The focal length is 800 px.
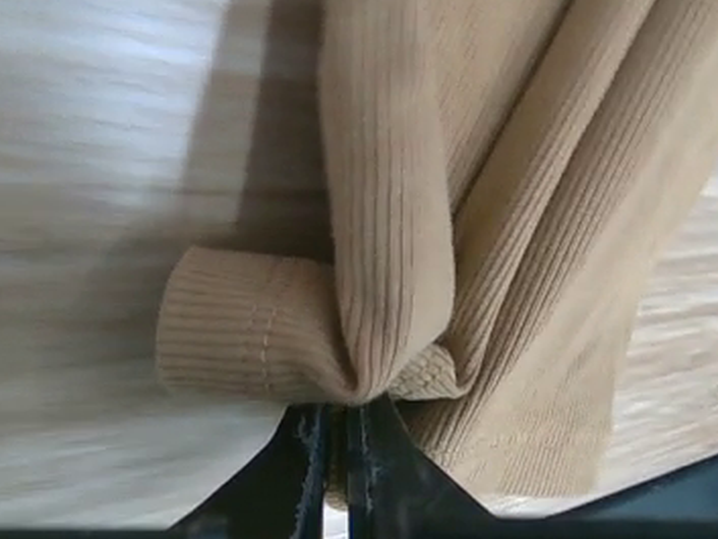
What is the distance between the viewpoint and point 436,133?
0.127m

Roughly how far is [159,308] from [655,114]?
102 mm

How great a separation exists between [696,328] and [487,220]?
0.379 feet

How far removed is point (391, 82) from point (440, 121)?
0.95 inches

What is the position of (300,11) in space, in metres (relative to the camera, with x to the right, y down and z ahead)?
(-0.008, -0.037, 0.116)

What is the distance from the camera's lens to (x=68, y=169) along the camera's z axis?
0.344 ft

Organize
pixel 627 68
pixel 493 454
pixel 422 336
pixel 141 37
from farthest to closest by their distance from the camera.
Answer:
pixel 493 454
pixel 627 68
pixel 422 336
pixel 141 37

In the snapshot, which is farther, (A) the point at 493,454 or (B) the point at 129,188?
(A) the point at 493,454

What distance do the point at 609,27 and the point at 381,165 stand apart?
58 millimetres

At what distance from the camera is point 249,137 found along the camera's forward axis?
0.119 m

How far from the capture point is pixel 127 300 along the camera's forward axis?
11.8cm

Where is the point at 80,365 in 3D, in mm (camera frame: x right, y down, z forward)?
(-41, 14, 118)

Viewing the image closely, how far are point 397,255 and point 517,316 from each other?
0.148 ft

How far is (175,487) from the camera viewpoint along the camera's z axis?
139 mm

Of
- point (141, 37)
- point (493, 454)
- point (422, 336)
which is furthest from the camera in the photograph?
point (493, 454)

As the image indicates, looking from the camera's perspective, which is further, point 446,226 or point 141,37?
point 446,226

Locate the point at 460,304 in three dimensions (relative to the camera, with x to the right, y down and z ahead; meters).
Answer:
(0.019, 0.007, 0.152)

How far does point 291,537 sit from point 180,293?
0.048 metres

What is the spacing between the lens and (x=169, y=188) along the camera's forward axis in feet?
0.377

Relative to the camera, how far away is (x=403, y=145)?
0.121 m

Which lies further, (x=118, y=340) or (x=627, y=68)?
(x=627, y=68)

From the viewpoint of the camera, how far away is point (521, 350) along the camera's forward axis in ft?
0.526

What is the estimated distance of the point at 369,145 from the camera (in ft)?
0.394
